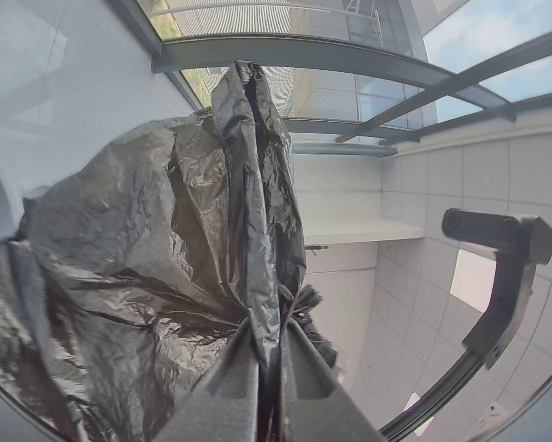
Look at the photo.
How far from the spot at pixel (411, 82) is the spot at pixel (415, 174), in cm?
214.8
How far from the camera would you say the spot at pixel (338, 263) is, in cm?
392.2
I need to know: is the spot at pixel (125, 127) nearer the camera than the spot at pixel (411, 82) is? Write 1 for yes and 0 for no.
1
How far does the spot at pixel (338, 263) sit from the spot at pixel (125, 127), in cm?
387.2
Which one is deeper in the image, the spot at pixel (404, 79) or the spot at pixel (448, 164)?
spot at pixel (448, 164)
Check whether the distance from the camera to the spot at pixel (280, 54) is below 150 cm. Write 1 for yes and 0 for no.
1
